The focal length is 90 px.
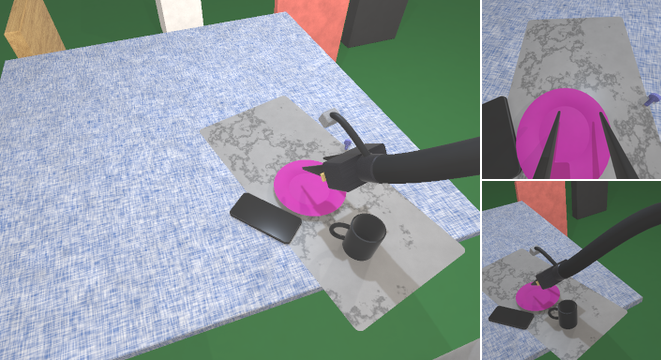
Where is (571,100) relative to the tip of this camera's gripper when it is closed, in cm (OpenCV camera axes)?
(-1.3, -1.2, 5.0)

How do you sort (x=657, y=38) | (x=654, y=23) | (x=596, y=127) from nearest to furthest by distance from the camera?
1. (x=596, y=127)
2. (x=657, y=38)
3. (x=654, y=23)

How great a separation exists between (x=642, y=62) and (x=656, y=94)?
0.315 ft

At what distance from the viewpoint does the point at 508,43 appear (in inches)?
10.78

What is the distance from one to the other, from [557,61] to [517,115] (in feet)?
0.52

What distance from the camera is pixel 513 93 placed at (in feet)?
0.70

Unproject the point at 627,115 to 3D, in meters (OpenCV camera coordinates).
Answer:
(0.115, 0.053, 0.188)

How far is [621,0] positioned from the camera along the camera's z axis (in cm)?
33.0

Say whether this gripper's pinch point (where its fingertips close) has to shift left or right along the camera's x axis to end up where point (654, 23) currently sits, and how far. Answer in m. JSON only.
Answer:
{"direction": "right", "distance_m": 0.246}

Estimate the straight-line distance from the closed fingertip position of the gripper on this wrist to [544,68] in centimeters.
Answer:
15.6

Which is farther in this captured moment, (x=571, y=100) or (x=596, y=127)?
(x=571, y=100)

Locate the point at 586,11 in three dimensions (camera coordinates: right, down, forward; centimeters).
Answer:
(5.1, -27.5, 31.7)

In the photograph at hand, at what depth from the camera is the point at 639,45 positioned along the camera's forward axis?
253mm

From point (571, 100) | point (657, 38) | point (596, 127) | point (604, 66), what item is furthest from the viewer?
point (657, 38)

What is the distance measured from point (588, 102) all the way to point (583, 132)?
0.06 m

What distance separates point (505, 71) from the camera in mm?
239

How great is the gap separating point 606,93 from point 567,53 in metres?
0.15

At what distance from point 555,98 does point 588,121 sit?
0.08 metres

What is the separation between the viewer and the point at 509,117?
0.19m

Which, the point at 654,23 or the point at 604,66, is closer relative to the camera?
the point at 604,66

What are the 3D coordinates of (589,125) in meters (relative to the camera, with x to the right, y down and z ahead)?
(0.036, 0.072, 0.179)

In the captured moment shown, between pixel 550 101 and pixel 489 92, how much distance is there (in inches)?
6.09

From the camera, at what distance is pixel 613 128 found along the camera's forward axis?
0.589ft

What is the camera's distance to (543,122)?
18.5 cm

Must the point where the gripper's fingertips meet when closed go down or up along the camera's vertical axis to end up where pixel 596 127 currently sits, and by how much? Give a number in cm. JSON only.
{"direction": "down", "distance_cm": 3.6}

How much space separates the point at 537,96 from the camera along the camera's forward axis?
0.688ft

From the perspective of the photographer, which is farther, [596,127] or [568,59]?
[568,59]
